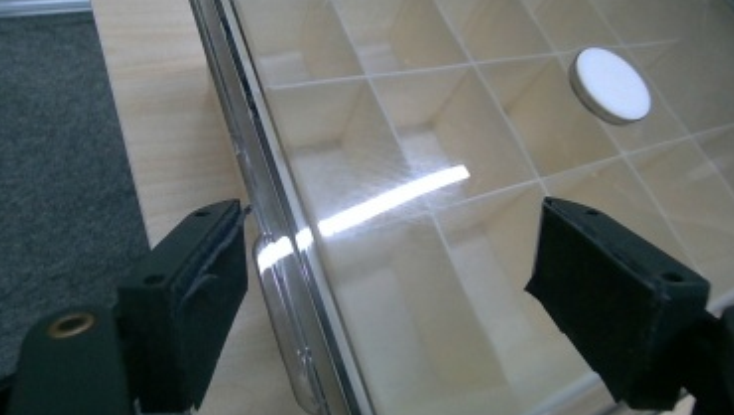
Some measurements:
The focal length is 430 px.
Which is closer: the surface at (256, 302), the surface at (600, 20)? surface at (256, 302)
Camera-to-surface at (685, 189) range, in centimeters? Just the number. 22.8
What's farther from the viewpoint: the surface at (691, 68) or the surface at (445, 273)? surface at (691, 68)
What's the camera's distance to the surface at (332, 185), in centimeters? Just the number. 20.3
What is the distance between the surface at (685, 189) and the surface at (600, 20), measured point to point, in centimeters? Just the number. 11.2
